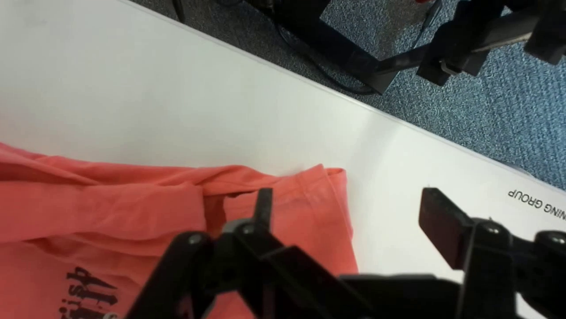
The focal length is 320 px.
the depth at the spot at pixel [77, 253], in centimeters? 22.2 cm
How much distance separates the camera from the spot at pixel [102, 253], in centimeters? 22.2 cm
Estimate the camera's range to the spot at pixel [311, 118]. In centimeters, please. 23.5 cm
